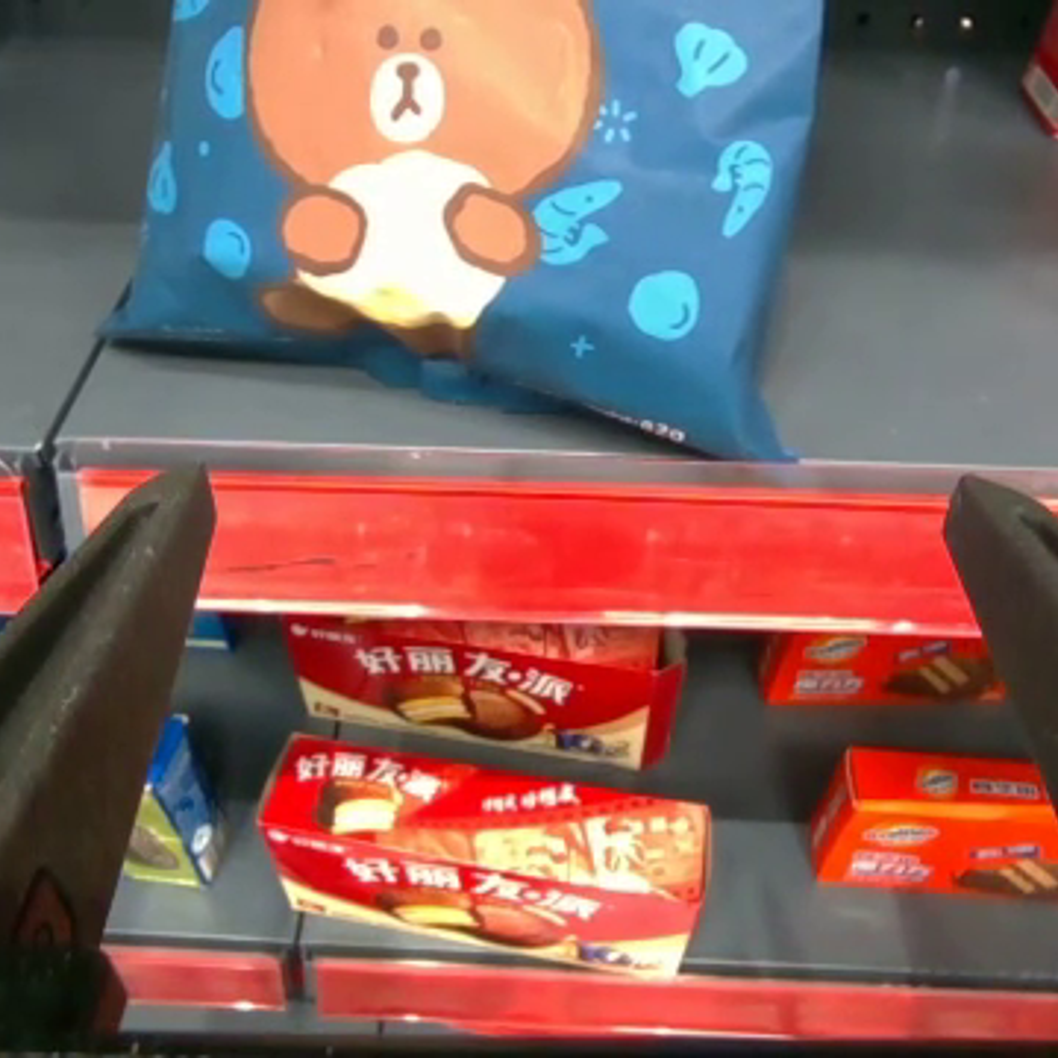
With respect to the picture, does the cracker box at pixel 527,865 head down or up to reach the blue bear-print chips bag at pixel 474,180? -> up
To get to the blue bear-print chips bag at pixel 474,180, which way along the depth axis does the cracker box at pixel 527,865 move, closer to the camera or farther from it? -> closer
